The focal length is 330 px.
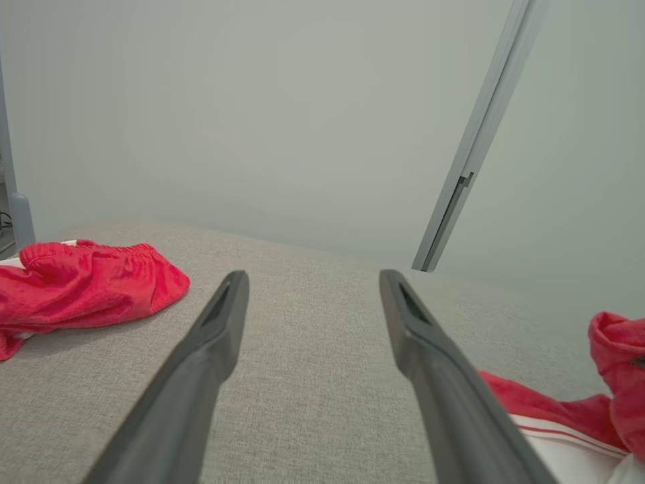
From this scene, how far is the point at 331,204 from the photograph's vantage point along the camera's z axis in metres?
0.771

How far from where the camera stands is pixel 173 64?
0.652 m

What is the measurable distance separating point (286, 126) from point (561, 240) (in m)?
0.724

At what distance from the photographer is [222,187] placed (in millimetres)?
753

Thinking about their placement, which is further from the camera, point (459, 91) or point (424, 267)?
point (424, 267)

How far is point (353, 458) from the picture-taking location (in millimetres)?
211

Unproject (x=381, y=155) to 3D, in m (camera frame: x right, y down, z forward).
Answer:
(0.129, -0.188, 0.729)

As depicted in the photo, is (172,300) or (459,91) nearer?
(172,300)

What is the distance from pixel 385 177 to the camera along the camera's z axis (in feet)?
2.457

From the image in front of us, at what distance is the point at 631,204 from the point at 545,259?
0.742ft

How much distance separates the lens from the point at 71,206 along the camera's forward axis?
765mm

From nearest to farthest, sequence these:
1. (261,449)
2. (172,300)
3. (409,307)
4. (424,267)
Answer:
1. (409,307)
2. (261,449)
3. (172,300)
4. (424,267)

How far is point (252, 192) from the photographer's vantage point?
75.8 centimetres

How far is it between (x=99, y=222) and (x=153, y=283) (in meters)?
0.270

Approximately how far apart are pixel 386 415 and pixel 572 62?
79.6 cm

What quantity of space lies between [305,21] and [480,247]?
0.640 m

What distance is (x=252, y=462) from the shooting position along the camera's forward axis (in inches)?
7.74

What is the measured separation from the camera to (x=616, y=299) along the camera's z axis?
0.874 m

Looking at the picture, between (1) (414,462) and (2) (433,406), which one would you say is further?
(1) (414,462)

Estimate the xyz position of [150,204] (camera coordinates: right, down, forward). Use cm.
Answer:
(-40.0, -8.7, 76.5)

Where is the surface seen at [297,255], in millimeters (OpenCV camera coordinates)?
(-35, 20, 475)

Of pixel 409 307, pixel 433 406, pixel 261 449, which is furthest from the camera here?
pixel 261 449

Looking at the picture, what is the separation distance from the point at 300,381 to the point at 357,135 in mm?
575
